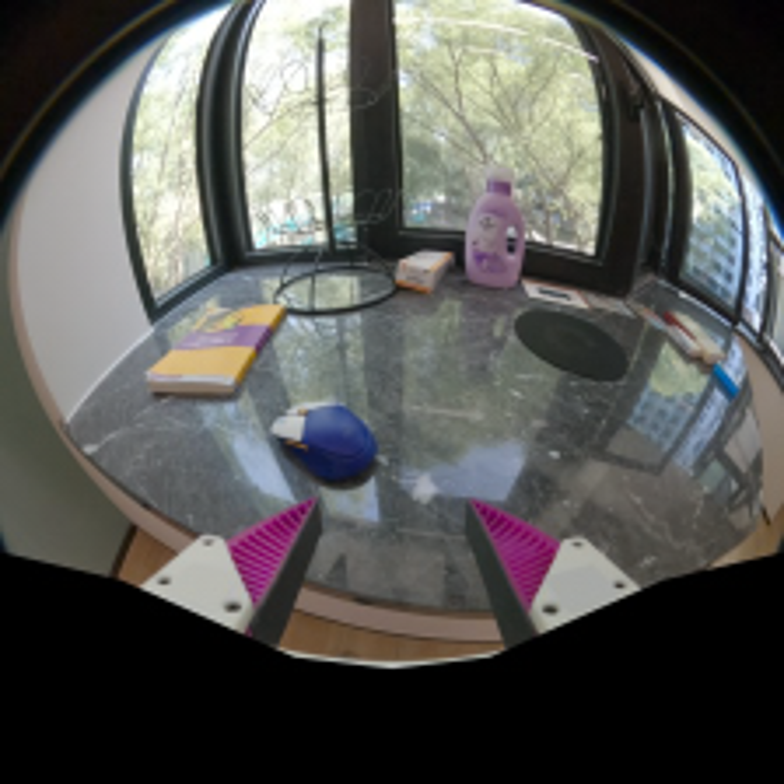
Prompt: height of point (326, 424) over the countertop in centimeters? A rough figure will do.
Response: About 4 cm.

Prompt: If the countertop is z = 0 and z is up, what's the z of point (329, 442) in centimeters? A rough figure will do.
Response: About 3 cm.

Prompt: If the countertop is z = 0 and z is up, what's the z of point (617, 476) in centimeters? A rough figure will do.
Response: About 0 cm.

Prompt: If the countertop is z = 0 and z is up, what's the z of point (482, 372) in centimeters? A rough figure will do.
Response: About 0 cm.

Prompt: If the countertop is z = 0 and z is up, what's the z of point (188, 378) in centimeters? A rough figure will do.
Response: About 2 cm.

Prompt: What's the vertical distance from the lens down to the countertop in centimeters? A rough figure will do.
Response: About 23 cm.

